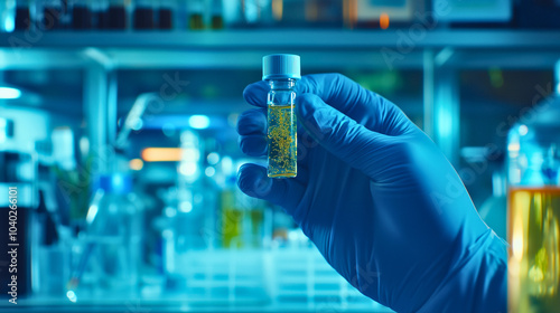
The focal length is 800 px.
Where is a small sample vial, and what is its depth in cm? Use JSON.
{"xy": [281, 113], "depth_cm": 44.0}
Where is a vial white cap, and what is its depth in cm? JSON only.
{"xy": [281, 67], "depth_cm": 41.8}
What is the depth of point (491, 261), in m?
0.469
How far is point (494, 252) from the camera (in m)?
0.477
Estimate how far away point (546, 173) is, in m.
0.634
